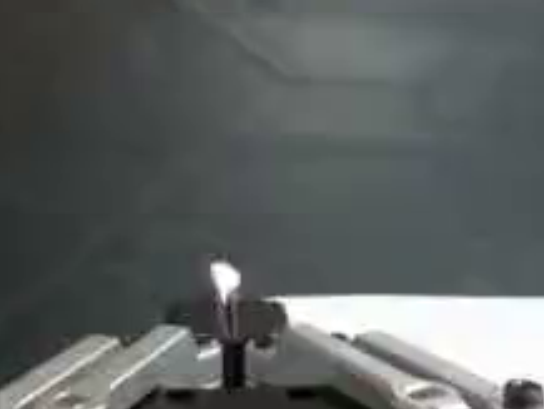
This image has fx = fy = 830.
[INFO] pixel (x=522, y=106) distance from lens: 0.323 m
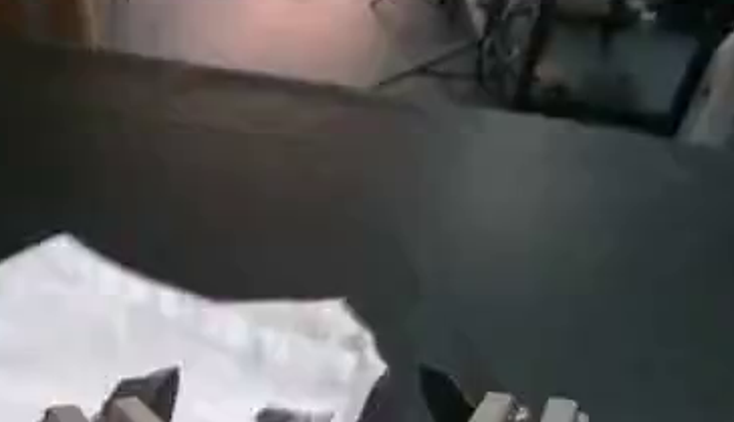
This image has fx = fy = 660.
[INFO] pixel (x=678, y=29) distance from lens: 3.443 m
